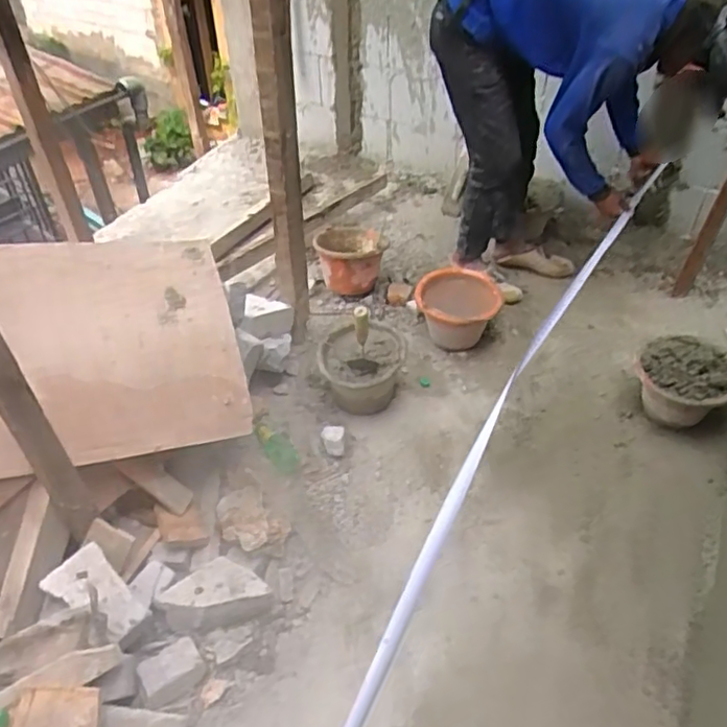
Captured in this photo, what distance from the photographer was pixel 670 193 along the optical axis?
98.26 inches

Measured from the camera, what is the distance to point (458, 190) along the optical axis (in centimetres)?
272.0

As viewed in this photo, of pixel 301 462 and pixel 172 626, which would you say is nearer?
pixel 172 626

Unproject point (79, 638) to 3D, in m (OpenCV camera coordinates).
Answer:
(-0.543, 0.527, 1.267)

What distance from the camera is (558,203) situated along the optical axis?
263.4 centimetres

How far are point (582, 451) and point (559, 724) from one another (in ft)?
2.337

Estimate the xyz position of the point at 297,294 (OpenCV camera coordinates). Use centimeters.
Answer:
(-20.4, -21.3, 203.4)

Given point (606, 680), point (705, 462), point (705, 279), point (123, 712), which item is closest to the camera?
point (123, 712)

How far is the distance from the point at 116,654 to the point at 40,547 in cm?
27.8

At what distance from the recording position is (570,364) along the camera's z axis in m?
2.021

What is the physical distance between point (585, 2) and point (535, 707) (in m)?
1.656

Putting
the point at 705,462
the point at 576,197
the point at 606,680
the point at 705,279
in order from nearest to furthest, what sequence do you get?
the point at 606,680 → the point at 705,462 → the point at 705,279 → the point at 576,197

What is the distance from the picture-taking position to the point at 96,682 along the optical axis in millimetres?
1178

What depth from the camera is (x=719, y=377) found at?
1718 millimetres

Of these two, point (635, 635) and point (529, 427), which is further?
point (529, 427)

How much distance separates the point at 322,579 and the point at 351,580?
0.218 feet

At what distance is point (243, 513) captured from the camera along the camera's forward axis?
1.523 m

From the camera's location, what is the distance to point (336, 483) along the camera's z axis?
166.8 centimetres

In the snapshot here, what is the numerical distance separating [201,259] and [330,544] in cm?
77.2

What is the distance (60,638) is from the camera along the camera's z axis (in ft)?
4.154

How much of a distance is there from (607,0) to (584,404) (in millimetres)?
1049

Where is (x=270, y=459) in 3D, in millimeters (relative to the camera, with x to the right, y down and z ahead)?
(-240, 246, 1702)

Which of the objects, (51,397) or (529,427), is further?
(529,427)
